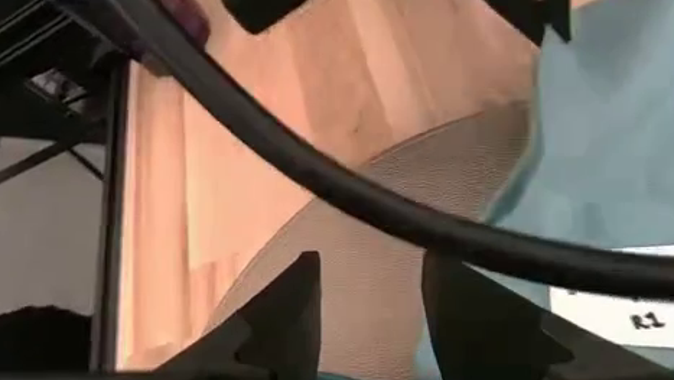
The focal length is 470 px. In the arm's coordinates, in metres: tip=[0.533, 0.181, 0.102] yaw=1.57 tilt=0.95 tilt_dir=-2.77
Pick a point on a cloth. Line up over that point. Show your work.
Cloth: at (651, 169)
Going straight down, the gripper lands at: (466, 344)
Gap right in the image ≈ 0.080 m
Gap up in the image ≈ 0.056 m
Image right, in the arm's axes = (cos(yaw), sin(yaw)) = (cos(1.57), sin(1.57)) = (0.001, 1.000)
Image up, in the arm's axes = (-sin(yaw), cos(yaw)) = (-1.000, 0.001)
Move = gap right × image right + gap up × image up = 0.080 × (0.001, 1.000) + 0.056 × (-1.000, 0.001) = (-0.056, 0.080) m
Goal = tip + move = (0.533, 0.181) + (-0.056, 0.080) = (0.477, 0.261) m
Length of the move = √((-0.056)² + 0.080²) = 0.098 m
Lined up to begin with (within 0.02 m)? 0.098 ≥ 0.02, so no
